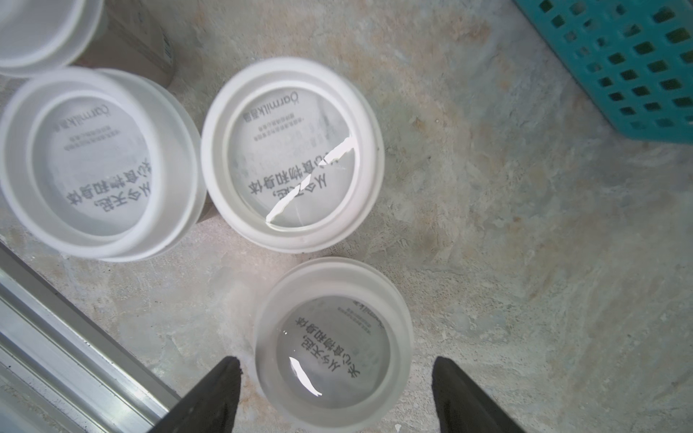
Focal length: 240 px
**In the end effector's frame, what's the up/down move from the current aim to the teal basket at (622,44)? I need it in metres.**
Should be 0.111 m up.

**Robot self-check: advance 0.05 m in gripper direction; still short of the teal basket at (622,44)? (yes/no)**
Yes.

**right of the claw: the teal basket at (622,44)? (yes/no)**
Yes.

